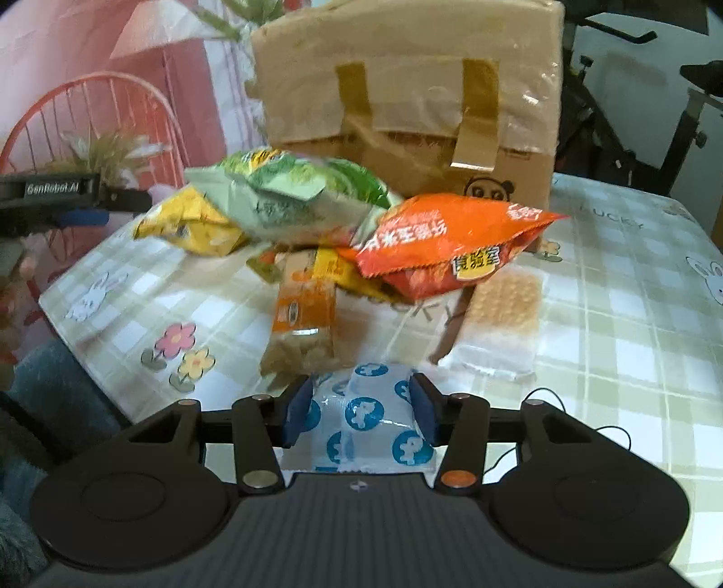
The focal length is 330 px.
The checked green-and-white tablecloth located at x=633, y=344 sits 0.177 meters from the camera.
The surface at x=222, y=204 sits 0.225 meters from the camera.
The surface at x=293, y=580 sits 0.033 meters from the camera.
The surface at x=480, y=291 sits 0.213 meters from the camera.
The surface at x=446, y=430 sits 0.088 meters from the camera.
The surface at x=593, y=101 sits 0.840 meters from the camera.
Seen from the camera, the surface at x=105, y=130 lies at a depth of 0.424 meters.
